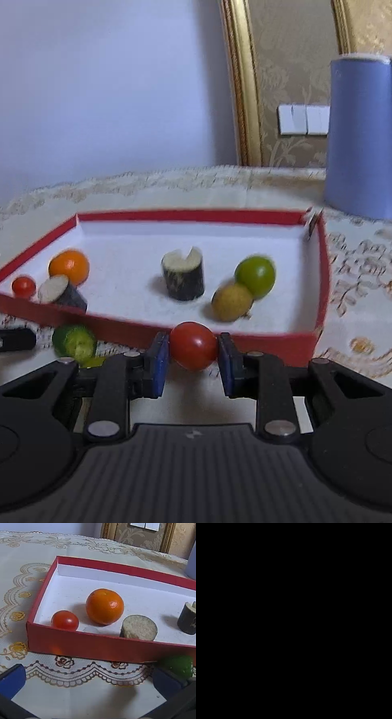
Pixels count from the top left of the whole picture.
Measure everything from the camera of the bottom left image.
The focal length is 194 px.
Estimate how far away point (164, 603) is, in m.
0.297
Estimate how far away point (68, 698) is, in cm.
14.2
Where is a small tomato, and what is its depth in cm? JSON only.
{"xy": [65, 620], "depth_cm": 18.6}
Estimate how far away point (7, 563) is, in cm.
34.1
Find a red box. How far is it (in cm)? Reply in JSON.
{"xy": [136, 649], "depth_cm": 16.6}
